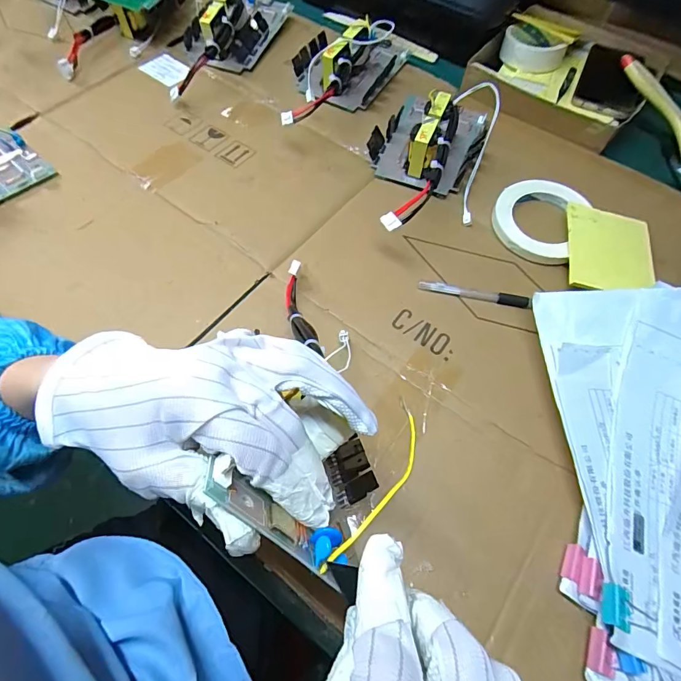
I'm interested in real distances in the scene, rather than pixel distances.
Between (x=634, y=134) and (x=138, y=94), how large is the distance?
27.61 inches

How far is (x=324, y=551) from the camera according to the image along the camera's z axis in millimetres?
186

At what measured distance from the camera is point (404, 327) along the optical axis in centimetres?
39.8

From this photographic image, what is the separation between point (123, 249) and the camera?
17.44 inches

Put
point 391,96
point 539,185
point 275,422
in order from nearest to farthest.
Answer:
1. point 275,422
2. point 539,185
3. point 391,96

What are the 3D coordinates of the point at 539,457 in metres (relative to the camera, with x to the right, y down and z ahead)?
(0.170, 0.100, 0.344)

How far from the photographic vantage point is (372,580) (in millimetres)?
158

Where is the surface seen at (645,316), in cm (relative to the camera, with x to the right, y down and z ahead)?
(28.3, -2.2, 37.4)

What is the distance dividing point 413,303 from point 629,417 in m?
0.21

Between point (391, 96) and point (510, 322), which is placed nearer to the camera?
point (510, 322)

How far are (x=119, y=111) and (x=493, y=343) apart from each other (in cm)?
56.7

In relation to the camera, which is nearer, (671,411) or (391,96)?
(671,411)

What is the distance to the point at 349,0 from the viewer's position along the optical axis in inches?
25.75

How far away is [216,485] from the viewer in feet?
0.55

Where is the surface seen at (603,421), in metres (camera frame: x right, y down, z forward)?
(0.223, 0.069, 0.342)

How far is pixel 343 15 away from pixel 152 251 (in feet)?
1.82

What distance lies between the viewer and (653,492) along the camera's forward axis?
1.051 ft

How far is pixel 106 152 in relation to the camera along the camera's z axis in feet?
1.67

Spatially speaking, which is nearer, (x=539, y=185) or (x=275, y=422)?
(x=275, y=422)

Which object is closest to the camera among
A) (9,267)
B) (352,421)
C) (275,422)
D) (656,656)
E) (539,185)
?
(275,422)

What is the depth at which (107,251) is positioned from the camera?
0.44 meters

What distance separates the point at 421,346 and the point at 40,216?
44.6 centimetres

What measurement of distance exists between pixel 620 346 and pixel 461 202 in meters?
0.23
